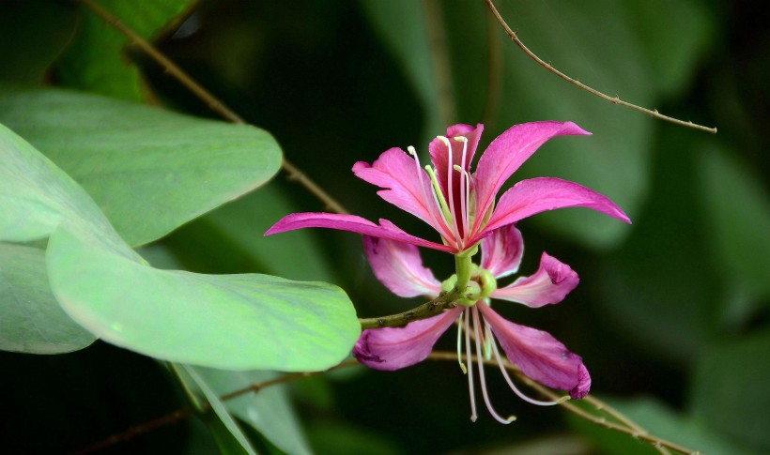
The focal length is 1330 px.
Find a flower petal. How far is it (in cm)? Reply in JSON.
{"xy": [351, 227], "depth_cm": 34.5}
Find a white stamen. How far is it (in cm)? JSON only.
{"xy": [482, 371], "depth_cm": 36.6}
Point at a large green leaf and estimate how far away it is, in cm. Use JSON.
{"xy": [202, 311], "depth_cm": 29.3}
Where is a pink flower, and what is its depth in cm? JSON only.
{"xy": [462, 189], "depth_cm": 36.1}
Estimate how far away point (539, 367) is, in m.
0.364
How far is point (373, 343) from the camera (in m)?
0.365
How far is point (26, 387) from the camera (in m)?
0.481
